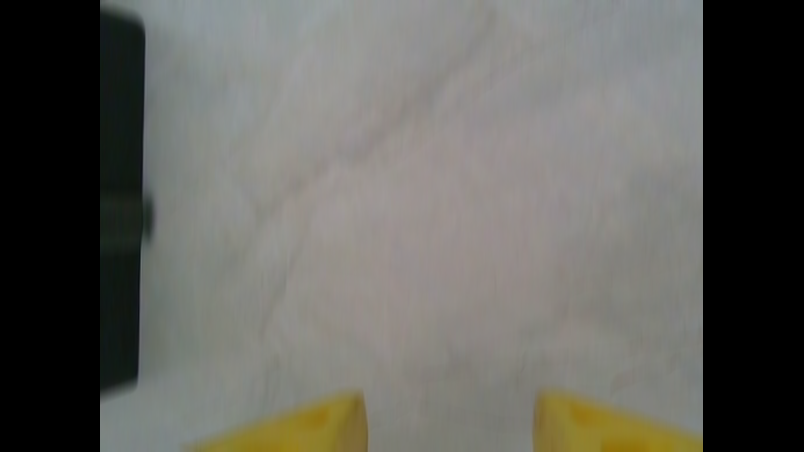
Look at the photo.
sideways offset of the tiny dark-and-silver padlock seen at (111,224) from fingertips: Left by 19.1 centimeters
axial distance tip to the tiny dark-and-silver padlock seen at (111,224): 16.8 centimeters
